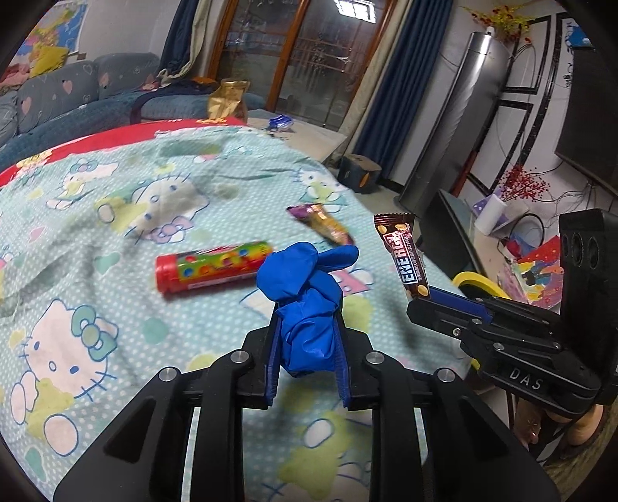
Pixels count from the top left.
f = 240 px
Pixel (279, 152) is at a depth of 14.4 inches.
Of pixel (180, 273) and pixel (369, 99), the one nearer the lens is pixel (180, 273).
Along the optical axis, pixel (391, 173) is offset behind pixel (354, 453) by 76.7 inches.
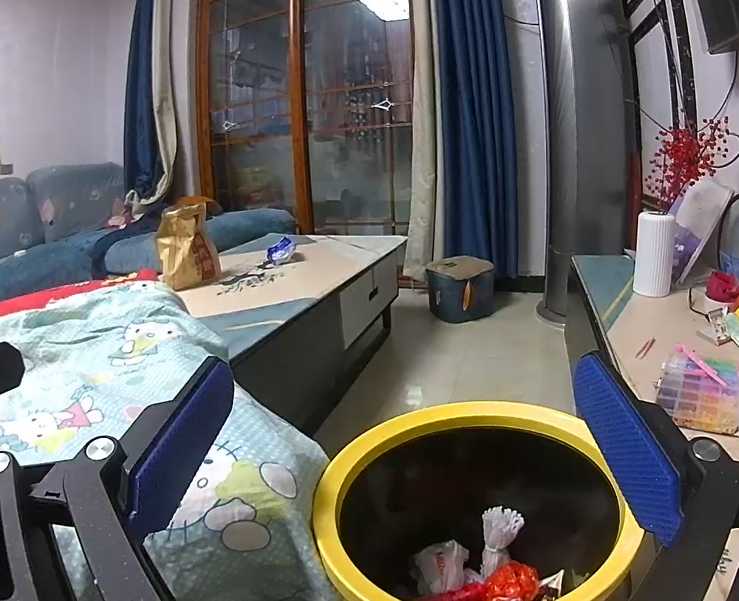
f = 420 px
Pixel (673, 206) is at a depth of 30.2 inches.
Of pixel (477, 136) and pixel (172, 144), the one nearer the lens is pixel (477, 136).
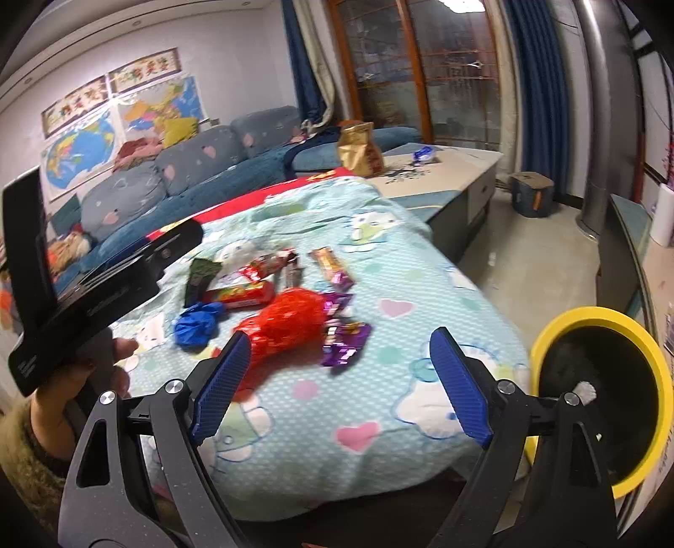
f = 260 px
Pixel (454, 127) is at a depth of 77.5 inches.
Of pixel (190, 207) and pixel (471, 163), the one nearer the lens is pixel (471, 163).
